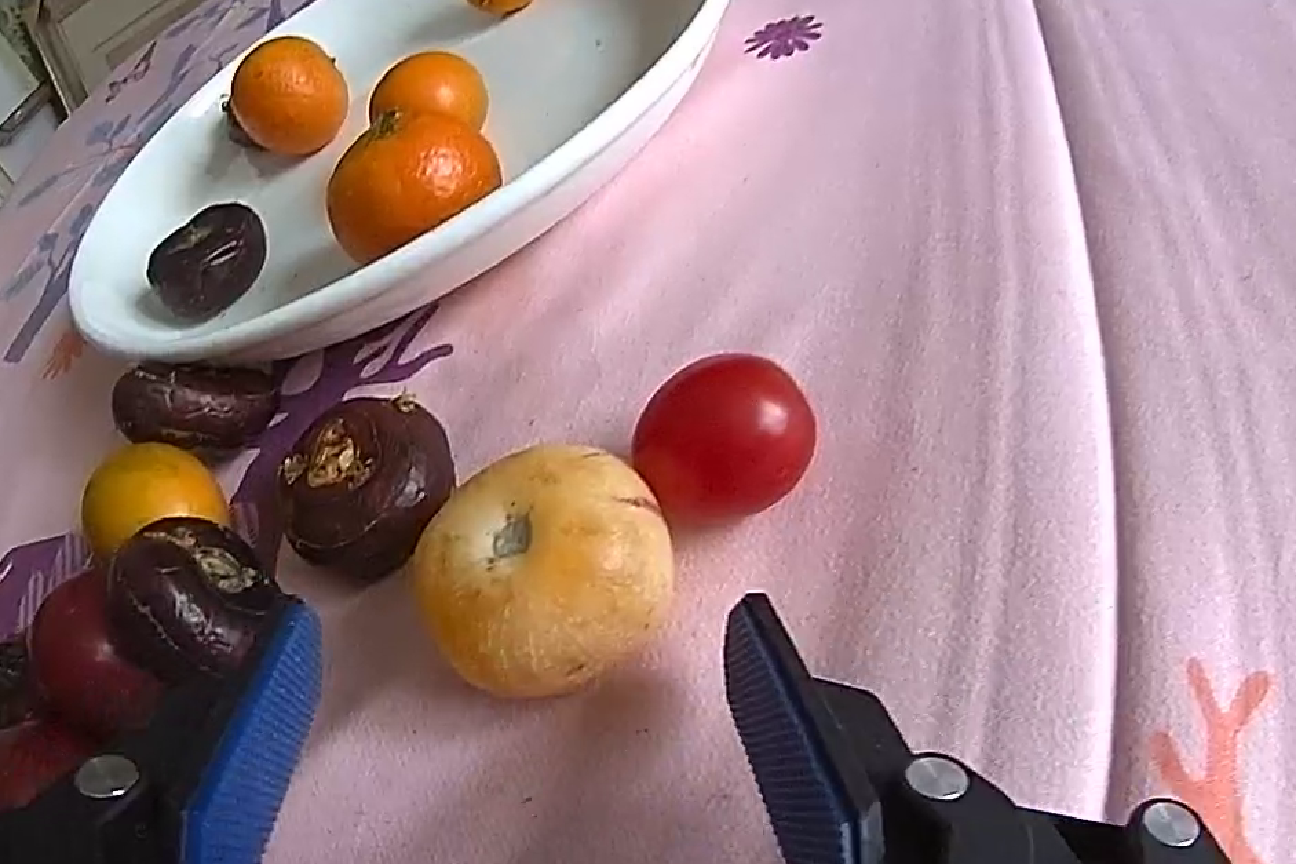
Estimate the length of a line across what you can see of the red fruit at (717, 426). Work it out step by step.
True span ≈ 2.8 cm
Opposite edges: (679, 369), (770, 506)
Span in pixels = √((770 − 679)² + (506 − 369)²) = 164 px
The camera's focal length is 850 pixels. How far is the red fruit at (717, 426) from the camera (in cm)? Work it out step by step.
Distance = focal length × true span ÷ span in pixels = 850 × 2.8 ÷ 164 = 14.5 cm
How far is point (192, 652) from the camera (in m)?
0.15
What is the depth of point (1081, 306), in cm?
13.6
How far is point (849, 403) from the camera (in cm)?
15.2
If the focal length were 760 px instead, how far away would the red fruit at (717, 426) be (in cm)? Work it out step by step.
Distance = focal length × true span ÷ span in pixels = 760 × 2.8 ÷ 164 = 13.0 cm
